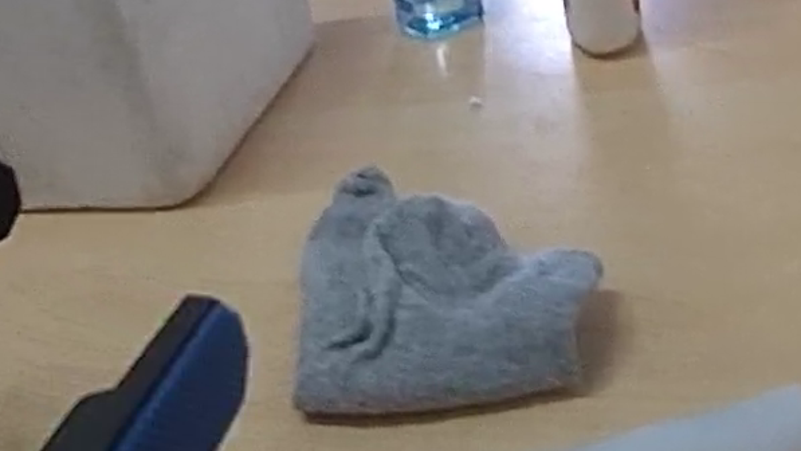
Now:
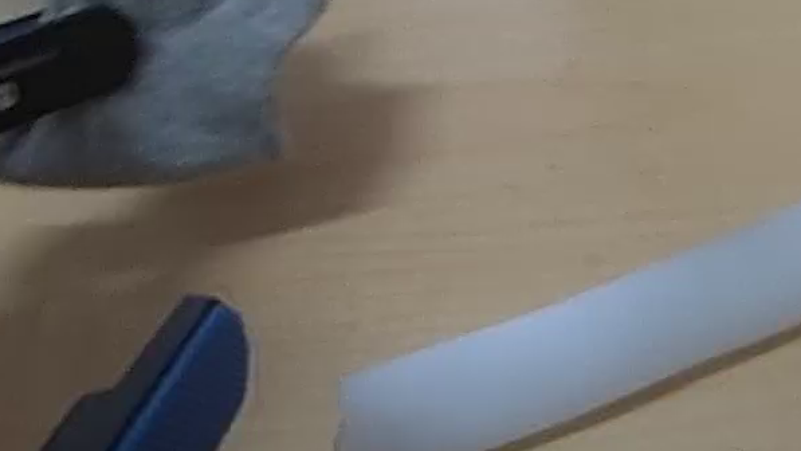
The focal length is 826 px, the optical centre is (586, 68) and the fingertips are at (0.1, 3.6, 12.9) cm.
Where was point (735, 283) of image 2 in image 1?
[697, 449]
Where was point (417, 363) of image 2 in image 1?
out of view
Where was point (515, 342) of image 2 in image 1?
out of view
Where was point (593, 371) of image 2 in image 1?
out of view
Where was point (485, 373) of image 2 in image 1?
out of view
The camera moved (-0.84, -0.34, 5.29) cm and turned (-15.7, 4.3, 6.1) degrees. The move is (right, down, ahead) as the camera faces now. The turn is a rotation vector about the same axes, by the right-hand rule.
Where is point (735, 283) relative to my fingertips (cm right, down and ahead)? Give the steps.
Match in image 1: (697, 449)
Lens distortion: too large to triangulate
Depth by eye ≈ 14.2 cm
Right of the camera ≈ 2.7 cm
Down from the camera ≈ 3.8 cm
Offset = (right, down, depth) - fingertips = (2.7, 3.8, 14.2) - (0.1, 3.6, 12.9) = (2.6, 0.2, 1.3) cm
Between the fingers? maybe
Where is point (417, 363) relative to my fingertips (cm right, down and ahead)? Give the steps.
Match in image 1: out of view, so can't triangulate
Depth by eye ≈ 14.4 cm
Right of the camera ≈ -3.1 cm
Down from the camera ≈ 5.5 cm
Offset = (right, down, depth) - fingertips = (-3.1, 5.5, 14.4) - (0.1, 3.6, 12.9) = (-3.2, 1.9, 1.5) cm
Between the fingers? no
